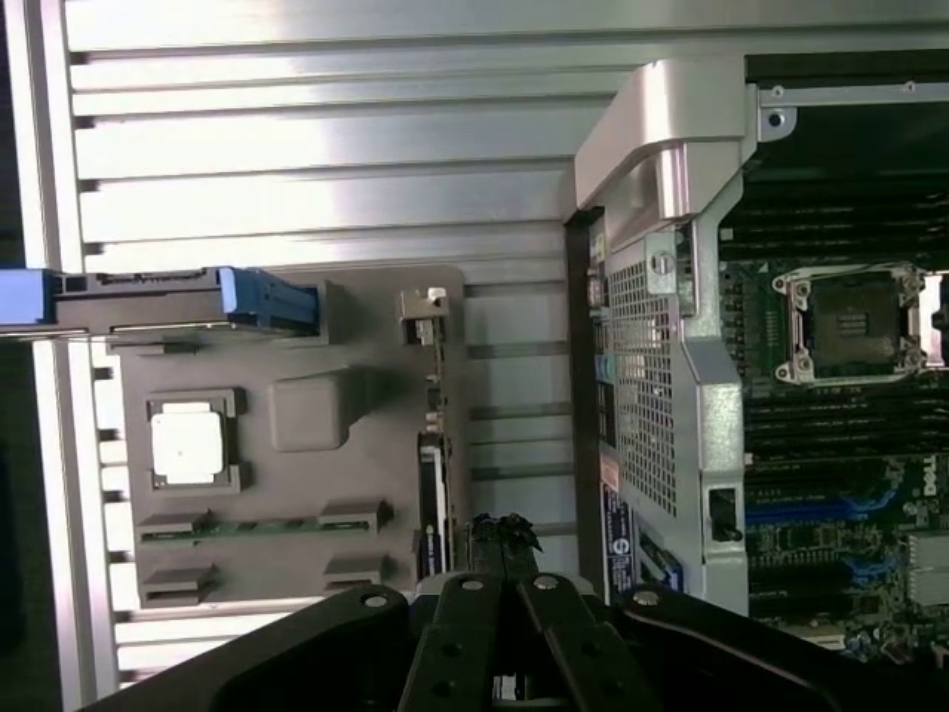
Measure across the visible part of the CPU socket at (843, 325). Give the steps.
Real span ≈ 8.7 cm
Endpoints: (790, 328), (930, 321)
Span in pixels = sqrt((930 - 790)^2 + (328 - 321)^2) = 140 px
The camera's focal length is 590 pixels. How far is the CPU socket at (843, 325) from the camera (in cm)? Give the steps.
Depth = focal length * real span / span in pixels = 590 * 8.7 / 140 = 36.7 cm
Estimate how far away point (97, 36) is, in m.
0.367
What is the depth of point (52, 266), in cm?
36.8
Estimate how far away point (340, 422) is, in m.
0.234
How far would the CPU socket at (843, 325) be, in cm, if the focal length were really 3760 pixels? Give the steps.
Depth = focal length * real span / span in pixels = 3760 * 8.7 / 140 = 233.7 cm
